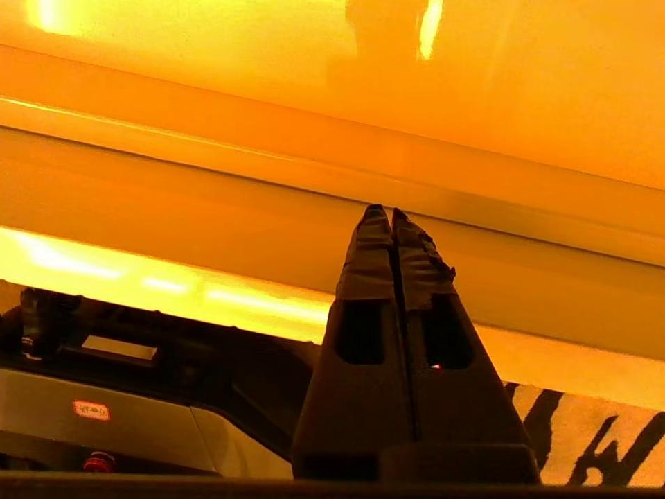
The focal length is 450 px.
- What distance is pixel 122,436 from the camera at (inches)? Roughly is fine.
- 16 in.
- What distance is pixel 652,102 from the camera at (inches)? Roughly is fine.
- 7 in.
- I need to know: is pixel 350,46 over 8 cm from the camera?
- Yes.
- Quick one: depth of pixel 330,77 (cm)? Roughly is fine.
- 19 cm.
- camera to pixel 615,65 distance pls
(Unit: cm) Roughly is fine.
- 17 cm.
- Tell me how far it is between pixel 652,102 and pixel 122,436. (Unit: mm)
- 453 mm.
